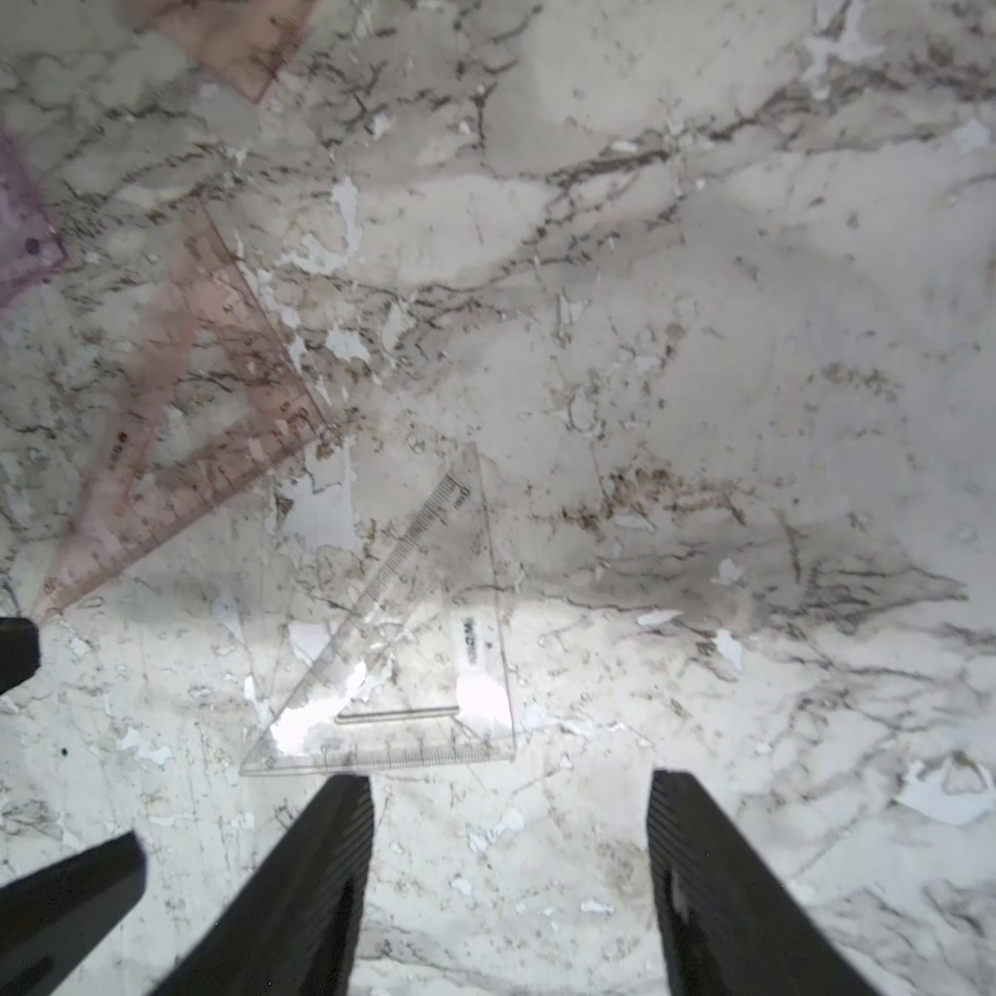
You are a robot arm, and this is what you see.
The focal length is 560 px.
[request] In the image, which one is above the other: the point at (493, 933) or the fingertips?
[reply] the fingertips
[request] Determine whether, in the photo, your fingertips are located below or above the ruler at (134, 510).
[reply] below
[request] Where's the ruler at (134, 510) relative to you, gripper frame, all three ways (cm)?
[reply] 11.0 cm to the left, 0.9 cm up and 8.5 cm forward
